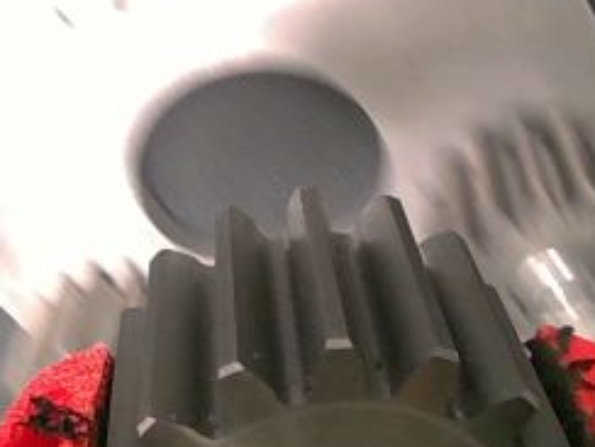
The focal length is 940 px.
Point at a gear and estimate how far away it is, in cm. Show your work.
Position in the image: (335, 431)
Opposite edges: (108, 438), (564, 438)
Apparent span = 564 - 108 = 456 px
Actual span ~ 3.9 cm
Depth = focal length * actual span / apparent span = 940 * 3.9 / 456 = 8.0 cm
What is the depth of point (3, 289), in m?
0.20
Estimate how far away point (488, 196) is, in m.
0.18
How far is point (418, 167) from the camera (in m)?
0.18
